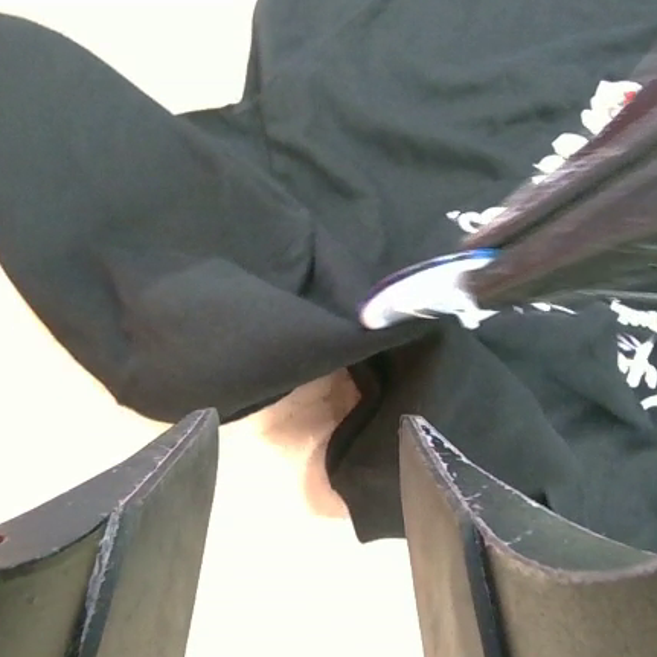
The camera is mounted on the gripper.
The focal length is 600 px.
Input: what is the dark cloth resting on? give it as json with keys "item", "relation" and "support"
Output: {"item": "dark cloth", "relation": "on", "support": "pale flat surface"}
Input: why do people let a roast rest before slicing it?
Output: resting helps the meat hold onto its juices so less runs out when you cut it.
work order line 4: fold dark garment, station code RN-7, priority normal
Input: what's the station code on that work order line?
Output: RN-7
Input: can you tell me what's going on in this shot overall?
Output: a black piece of clothing with a white print lies bunched up on a bright, pale surface. two worn gripper fingers poke in from the bottom, and a blurry tool-like thing with a white tip reaches in from the right, touching or nearly touching the fabric.
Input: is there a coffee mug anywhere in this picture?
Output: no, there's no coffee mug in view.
Input: Check the distance from my fingertips to the garment located at 301,110.
Output: About 7.5 in
